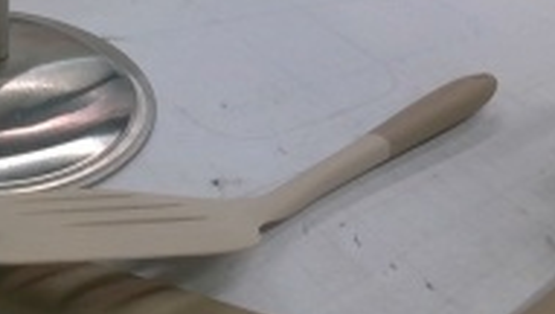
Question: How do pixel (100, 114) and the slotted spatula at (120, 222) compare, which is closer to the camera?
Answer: slotted spatula at (120, 222)

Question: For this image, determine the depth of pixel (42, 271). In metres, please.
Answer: 0.179

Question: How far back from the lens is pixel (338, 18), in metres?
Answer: 0.421

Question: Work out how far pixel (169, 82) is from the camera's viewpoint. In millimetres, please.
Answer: 306

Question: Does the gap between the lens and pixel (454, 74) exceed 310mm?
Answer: Yes.

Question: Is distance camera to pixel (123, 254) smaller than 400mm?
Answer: Yes.

